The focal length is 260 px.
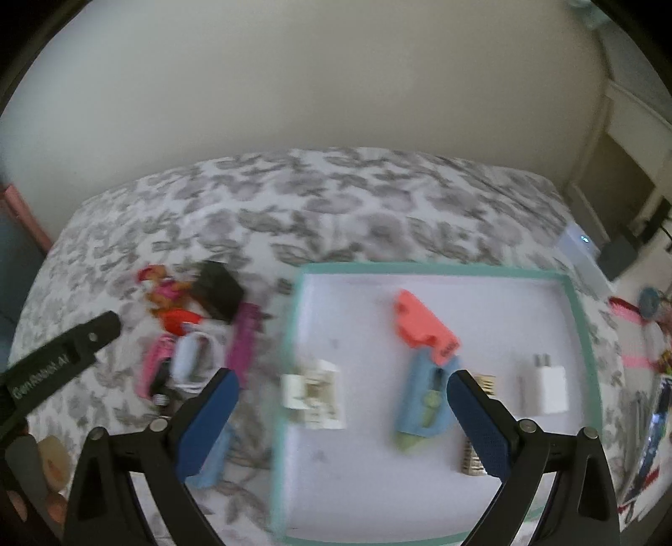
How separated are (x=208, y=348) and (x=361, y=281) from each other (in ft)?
0.529

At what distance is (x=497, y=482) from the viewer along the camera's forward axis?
0.466 ft

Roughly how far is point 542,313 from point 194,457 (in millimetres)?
303

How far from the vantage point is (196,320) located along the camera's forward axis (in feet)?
0.709

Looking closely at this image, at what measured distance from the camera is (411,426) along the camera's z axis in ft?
0.533

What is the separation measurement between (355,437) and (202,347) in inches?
6.47

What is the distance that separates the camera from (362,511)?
145 mm

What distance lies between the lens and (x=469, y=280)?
0.228 m

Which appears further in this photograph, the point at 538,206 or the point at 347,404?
the point at 538,206

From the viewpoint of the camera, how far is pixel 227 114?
14.22 inches

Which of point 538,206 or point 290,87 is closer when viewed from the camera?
point 538,206

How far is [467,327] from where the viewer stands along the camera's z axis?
21.4 centimetres

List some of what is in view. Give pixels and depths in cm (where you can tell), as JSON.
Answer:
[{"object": "white clip", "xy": [313, 395], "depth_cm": 15.6}, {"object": "white plug adapter", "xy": [544, 389], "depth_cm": 15.3}, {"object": "gold lighter", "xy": [473, 462]}]

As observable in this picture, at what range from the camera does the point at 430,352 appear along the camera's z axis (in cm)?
18.9

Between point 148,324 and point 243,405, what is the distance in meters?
0.160

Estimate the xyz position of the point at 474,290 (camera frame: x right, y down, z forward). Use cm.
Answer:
(13.2, -0.5, 23.1)

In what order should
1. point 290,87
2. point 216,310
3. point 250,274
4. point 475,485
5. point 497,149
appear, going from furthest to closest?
1. point 497,149
2. point 290,87
3. point 250,274
4. point 216,310
5. point 475,485

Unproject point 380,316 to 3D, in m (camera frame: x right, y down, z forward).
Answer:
(0.035, 0.018, 0.227)
